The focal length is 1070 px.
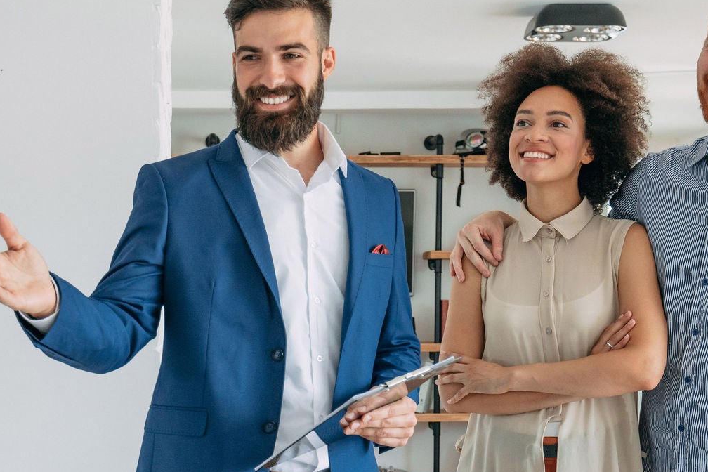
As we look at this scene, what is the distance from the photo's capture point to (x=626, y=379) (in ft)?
5.75

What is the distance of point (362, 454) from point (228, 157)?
1.82 feet

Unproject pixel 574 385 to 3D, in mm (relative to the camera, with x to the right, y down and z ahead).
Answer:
(371, 252, 1773)

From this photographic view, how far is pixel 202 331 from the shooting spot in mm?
1759

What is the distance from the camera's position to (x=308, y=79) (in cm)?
186

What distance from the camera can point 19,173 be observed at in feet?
9.90

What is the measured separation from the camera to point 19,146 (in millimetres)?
3020

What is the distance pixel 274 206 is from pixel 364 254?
0.17 metres

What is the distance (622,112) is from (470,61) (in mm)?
3866

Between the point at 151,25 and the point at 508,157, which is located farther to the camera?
the point at 151,25

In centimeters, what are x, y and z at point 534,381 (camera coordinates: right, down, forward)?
(31, 25, 179)

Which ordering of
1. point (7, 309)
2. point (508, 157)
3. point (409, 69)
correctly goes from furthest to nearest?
point (409, 69)
point (7, 309)
point (508, 157)

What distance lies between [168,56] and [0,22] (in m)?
0.45

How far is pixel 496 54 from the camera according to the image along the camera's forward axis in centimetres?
562

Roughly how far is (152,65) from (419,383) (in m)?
1.61

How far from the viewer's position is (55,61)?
3.04 metres

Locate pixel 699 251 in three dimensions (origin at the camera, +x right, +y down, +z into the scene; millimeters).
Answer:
(613, 26, 1852)

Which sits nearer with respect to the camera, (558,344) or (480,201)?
(558,344)

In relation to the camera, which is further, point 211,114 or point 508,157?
point 211,114

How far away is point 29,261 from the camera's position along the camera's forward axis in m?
1.55

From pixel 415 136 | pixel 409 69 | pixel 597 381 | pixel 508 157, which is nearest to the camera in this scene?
pixel 597 381

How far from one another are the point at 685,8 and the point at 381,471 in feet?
12.8

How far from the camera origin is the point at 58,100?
3.03m
